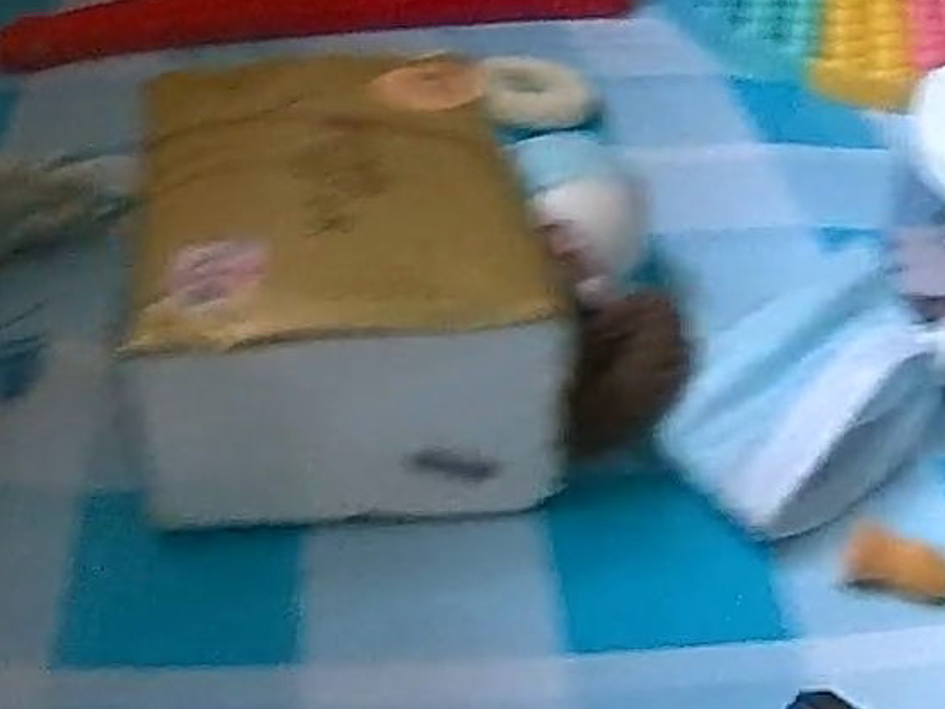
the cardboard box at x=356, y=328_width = 9.5 centimeters
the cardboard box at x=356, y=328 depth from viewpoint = 26.8 centimeters
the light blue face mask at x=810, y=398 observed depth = 29.7 centimeters
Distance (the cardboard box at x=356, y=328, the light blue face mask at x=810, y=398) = 11.5 centimeters
